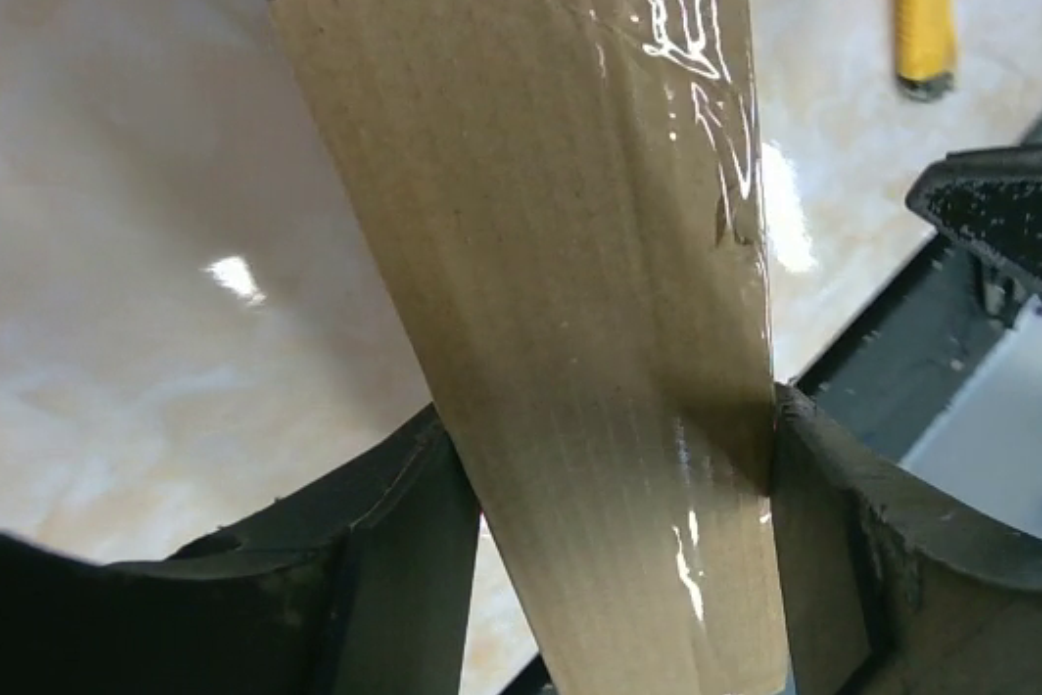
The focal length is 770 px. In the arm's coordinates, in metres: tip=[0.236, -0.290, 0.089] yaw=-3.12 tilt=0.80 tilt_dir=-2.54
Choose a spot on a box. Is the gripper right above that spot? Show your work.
Box: pixel (510, 22)
Spot straight below the gripper: (628, 406)
Gap right in the picture ≈ -0.031 m
Gap up in the picture ≈ 0.075 m
Picture right, in the arm's axes = (cos(yaw), sin(yaw)) = (cos(-3.12), sin(-3.12)) = (-1.000, -0.022)
Picture up, in the arm's axes = (-sin(yaw), cos(yaw)) = (0.022, -1.000)
Move = gap right * picture right + gap up * picture up = -0.031 * (-1.000, -0.022) + 0.075 * (0.022, -1.000) = (0.033, -0.074) m
Goal = tip + move = (0.236, -0.290) + (0.033, -0.074) = (0.269, -0.364) m
Length of the move = sqrt(0.033^2 + (-0.074)^2) = 0.081 m
Lined up (within 0.02 m)? 0.081 >= 0.02, so no
